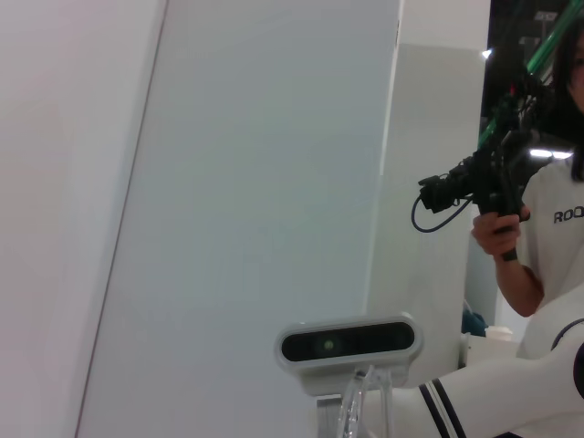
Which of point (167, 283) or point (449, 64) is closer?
point (167, 283)

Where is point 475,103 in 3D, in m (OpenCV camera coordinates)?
(0.645, -0.403, 1.905)

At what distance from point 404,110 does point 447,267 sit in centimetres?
55.8

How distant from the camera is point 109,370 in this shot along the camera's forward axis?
0.86 meters

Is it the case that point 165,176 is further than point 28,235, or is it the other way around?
point 165,176

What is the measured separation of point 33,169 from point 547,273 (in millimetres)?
936

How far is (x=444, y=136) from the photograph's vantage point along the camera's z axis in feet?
6.20

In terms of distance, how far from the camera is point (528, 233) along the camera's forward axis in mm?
1158

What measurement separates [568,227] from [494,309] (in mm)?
1271

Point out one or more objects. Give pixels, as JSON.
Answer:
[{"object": "clear glasses", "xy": [351, 411]}]

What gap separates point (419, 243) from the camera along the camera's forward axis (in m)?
1.82

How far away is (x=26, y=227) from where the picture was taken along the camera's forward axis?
66.3cm

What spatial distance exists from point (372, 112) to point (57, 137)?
0.46 metres

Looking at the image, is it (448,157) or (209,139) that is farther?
(448,157)

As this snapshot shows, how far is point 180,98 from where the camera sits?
92.7 cm

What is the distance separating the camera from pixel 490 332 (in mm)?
1776

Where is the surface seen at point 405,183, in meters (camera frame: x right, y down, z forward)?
(0.401, -0.127, 1.870)

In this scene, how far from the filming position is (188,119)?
0.92 metres
